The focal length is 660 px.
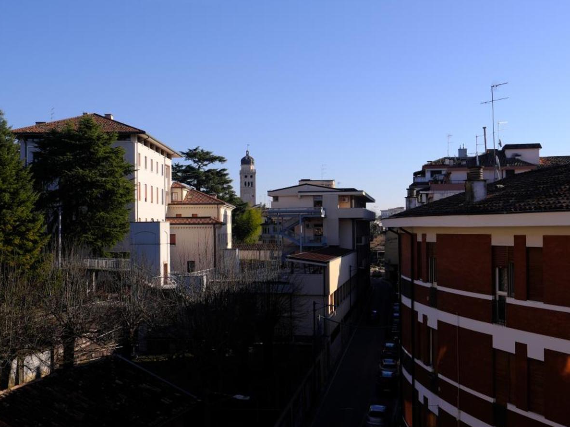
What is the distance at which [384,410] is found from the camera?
30253mm

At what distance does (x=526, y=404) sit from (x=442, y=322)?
4.03m

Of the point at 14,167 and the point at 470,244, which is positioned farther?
the point at 14,167

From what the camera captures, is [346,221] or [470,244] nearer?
[470,244]

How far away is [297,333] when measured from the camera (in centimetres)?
4224

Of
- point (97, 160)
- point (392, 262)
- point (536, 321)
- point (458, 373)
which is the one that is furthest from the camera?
point (392, 262)

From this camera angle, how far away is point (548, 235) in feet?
46.0

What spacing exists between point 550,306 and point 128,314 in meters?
24.1

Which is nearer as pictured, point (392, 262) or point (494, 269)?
point (494, 269)

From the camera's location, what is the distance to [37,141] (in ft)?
164

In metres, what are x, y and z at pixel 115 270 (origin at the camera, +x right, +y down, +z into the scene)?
(-10.40, 3.49, 40.95)

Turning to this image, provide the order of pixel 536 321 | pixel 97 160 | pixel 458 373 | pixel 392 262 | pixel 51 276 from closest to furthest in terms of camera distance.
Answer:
1. pixel 536 321
2. pixel 458 373
3. pixel 51 276
4. pixel 97 160
5. pixel 392 262

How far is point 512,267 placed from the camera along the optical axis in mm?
15356

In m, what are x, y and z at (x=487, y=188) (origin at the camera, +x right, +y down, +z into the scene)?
(6.30, -0.77, 20.41)

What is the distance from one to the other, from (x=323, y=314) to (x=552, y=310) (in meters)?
28.6

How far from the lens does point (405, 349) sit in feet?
75.9

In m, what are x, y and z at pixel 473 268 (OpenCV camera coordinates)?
(4.79, 1.41, 16.69)

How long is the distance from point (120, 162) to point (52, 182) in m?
4.74

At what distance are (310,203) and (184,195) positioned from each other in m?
15.1

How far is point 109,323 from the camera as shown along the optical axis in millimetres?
32804

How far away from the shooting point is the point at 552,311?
13.8 metres

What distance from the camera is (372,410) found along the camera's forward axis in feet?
99.4

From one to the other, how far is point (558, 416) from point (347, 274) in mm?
39010
